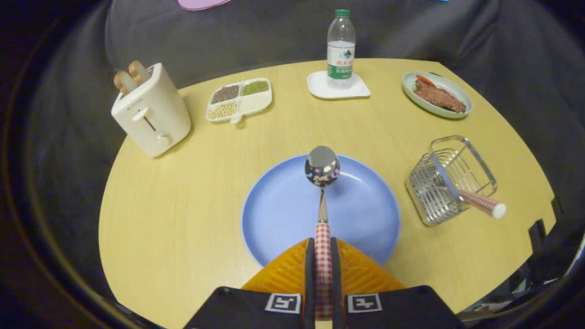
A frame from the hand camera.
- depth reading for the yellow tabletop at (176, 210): 30.5 cm
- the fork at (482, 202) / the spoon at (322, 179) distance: 16.2 cm
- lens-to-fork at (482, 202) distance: 11.5 cm
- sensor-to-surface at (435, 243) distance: 21.1 cm
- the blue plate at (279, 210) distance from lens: 27.7 cm
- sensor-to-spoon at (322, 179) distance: 19.6 cm
